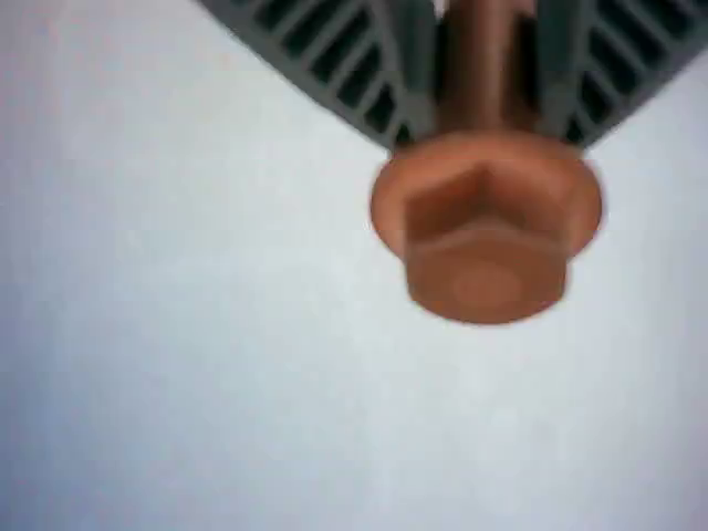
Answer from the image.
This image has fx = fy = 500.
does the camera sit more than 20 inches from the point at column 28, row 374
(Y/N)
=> N
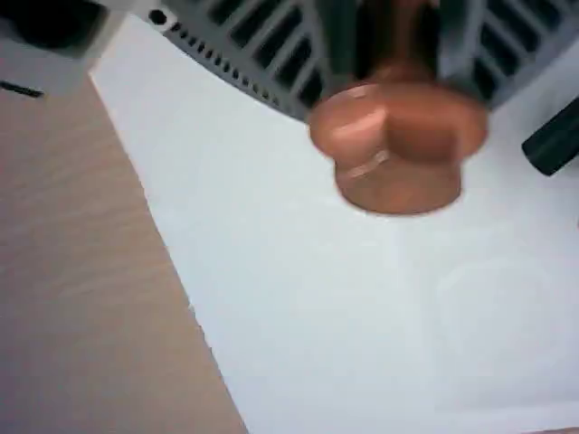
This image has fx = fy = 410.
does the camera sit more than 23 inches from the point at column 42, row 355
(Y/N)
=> N
